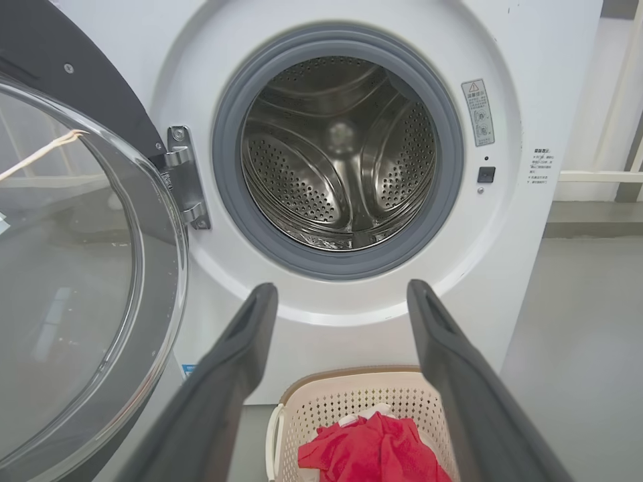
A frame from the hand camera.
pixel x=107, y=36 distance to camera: 0.380 m
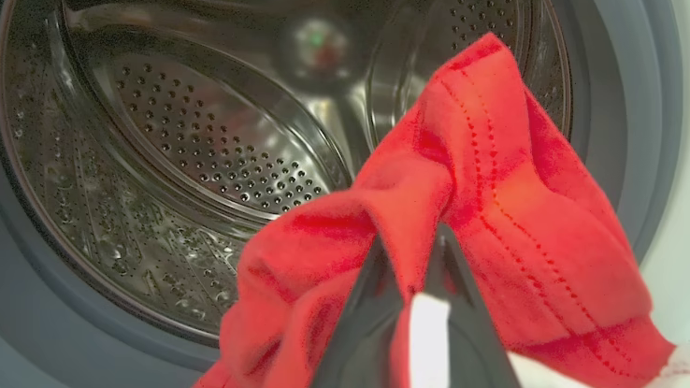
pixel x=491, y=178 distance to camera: 0.105 m
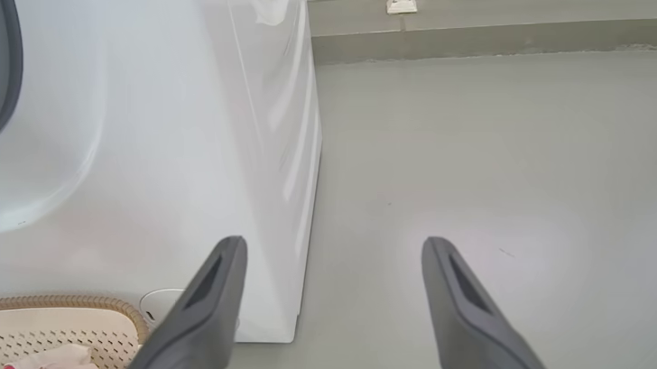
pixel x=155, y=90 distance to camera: 0.306 m
